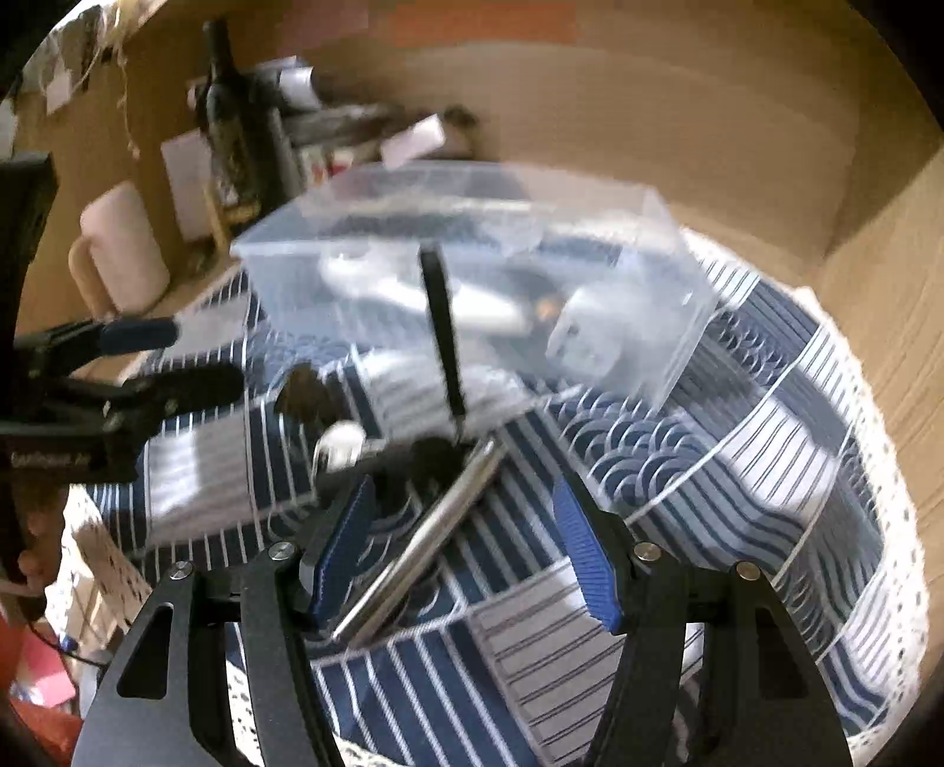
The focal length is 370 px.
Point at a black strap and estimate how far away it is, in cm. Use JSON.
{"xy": [441, 330], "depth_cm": 14.9}
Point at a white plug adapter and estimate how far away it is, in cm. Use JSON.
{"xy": [596, 348], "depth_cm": 16.6}
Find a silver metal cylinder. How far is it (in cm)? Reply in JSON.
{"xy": [422, 540], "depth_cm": 12.8}
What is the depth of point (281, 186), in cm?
31.0
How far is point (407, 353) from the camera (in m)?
0.21
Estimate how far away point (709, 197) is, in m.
0.27
